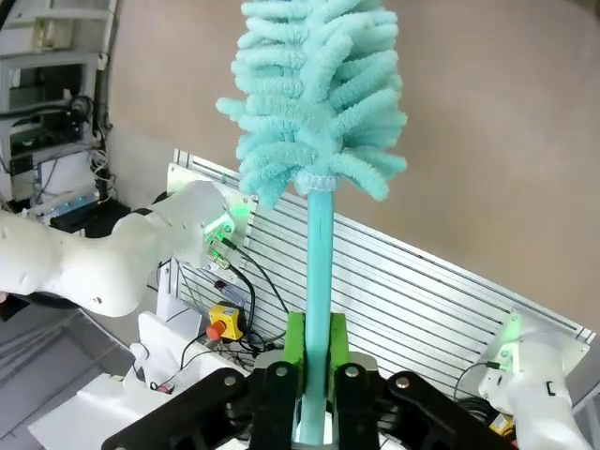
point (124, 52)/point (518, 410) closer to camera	Point (518, 410)
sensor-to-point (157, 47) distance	510 mm
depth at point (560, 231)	364 mm
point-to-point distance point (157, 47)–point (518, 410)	919 mm
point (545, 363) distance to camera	472 mm
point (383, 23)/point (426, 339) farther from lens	Point (426, 339)
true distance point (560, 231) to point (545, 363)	282 mm
